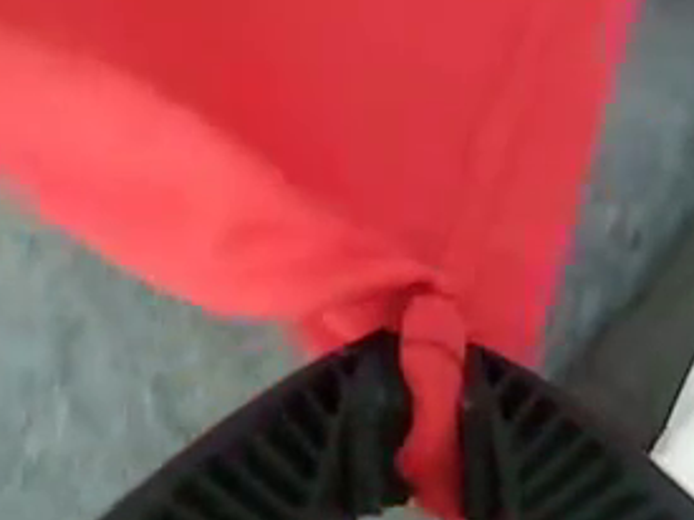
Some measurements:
What's the depth of pixel 667,205 in this frame?
about 257 millimeters
How far away does pixel 564,488 sit from the point where this was shot?
about 107 millimeters
i need the depth for pixel 435,455
about 129 millimeters
Between pixel 175,362 and pixel 639,56, how far is it?
about 127 millimeters
If I drew a straight line from pixel 564,488 to pixel 435,455, how long would it be?
about 25 millimeters
Along the viewing direction, how far away is pixel 420,480?
about 130 millimeters
Find the depth of pixel 82,384.
about 273 millimeters
